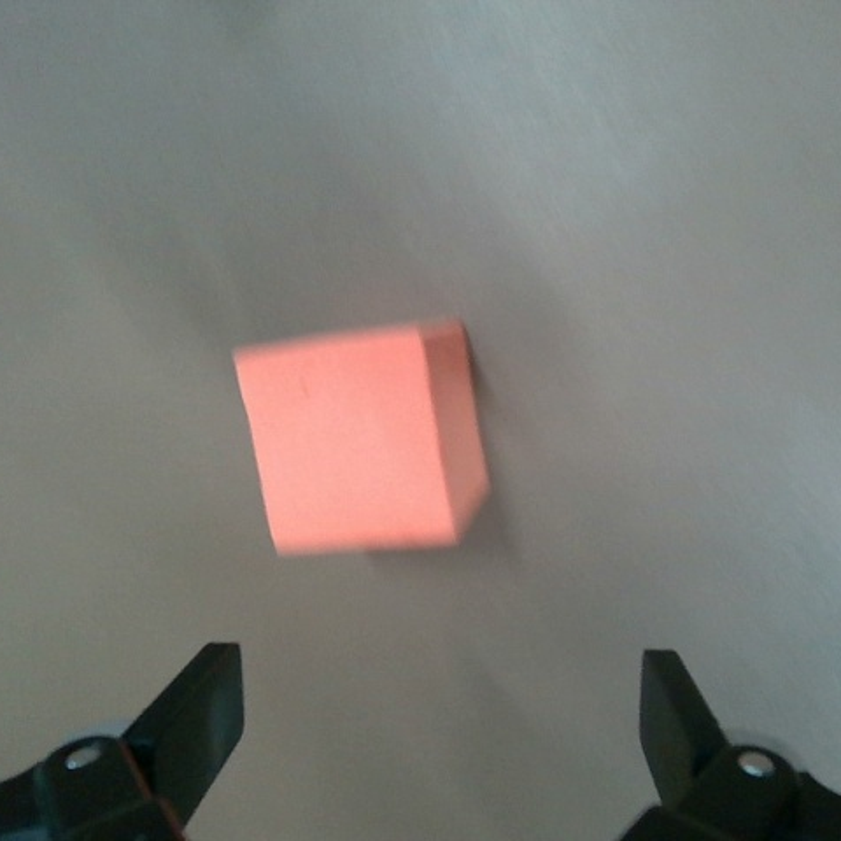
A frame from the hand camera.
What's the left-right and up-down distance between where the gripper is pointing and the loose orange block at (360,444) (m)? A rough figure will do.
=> Left: 0.03 meters, then up: 0.05 meters
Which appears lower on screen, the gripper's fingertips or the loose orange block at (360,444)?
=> The gripper's fingertips
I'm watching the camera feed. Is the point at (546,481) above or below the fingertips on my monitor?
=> Above
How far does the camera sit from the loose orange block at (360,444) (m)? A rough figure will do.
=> Approx. 0.20 meters
